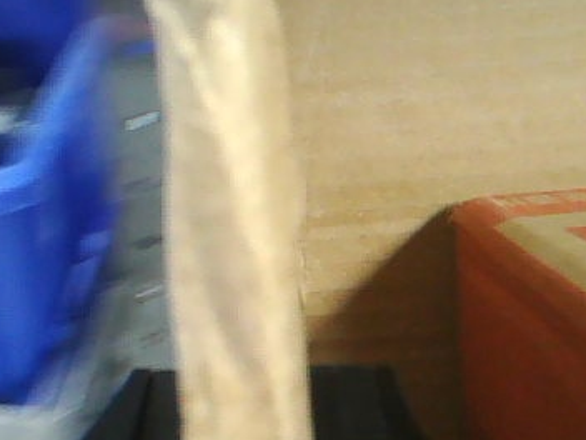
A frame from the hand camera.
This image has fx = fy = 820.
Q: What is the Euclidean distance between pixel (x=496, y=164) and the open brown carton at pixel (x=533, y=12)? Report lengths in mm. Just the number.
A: 46
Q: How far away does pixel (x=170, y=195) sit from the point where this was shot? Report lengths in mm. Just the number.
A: 71
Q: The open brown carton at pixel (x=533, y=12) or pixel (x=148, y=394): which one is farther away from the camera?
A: open brown carton at pixel (x=533, y=12)
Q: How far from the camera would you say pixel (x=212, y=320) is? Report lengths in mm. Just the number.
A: 72
